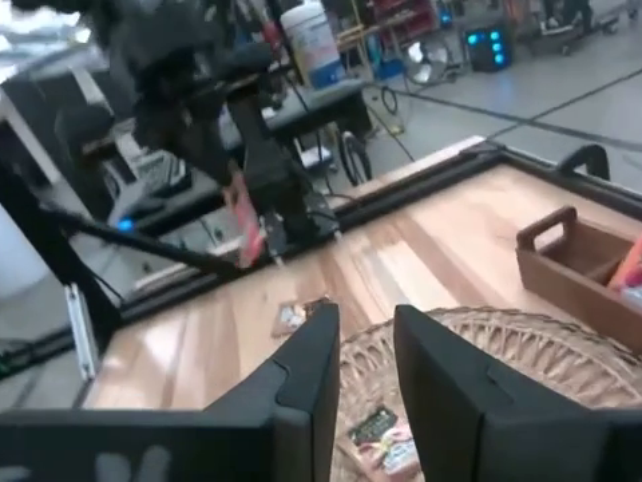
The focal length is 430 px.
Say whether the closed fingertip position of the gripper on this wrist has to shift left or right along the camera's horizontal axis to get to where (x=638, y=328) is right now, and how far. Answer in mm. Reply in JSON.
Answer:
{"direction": "right", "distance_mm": 233}

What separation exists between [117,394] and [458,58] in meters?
5.187

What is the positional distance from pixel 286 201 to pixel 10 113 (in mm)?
3876

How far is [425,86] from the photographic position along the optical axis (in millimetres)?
5033

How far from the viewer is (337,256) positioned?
0.671 meters

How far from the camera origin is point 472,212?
63.7cm

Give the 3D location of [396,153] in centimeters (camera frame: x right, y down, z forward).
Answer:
(61.8, -71.4, 354.5)

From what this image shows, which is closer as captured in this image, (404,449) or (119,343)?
(404,449)

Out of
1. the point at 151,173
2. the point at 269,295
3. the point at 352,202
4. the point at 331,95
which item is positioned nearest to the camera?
the point at 269,295

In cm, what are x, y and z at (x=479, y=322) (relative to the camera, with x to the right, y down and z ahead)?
(16.0, 8.2, 43.5)

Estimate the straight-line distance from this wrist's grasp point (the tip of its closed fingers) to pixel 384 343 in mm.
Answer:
367

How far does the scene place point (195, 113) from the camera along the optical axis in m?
0.362

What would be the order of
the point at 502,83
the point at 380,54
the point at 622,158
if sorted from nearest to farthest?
the point at 622,158 < the point at 502,83 < the point at 380,54

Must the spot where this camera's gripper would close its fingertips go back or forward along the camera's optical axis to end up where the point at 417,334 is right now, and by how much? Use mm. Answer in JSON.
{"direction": "back", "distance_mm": 22}

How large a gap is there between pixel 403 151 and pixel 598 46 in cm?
228.1

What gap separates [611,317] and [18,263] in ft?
14.565

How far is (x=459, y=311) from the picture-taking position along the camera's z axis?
0.461m

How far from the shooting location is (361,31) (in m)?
5.331

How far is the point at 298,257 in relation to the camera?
2.346 ft

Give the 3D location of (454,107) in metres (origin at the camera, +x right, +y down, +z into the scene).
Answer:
(1.265, -1.263, 4.110)

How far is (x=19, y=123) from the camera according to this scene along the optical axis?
3501mm

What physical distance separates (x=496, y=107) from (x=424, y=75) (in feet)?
5.904

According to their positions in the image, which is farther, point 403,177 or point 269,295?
point 403,177

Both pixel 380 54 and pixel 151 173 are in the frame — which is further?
pixel 380 54

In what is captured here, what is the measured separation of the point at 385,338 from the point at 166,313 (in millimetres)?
413

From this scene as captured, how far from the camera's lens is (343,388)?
42.8 centimetres

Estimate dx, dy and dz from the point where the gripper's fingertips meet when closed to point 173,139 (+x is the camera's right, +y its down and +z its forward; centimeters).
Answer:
(-13.3, -10.2, 24.9)
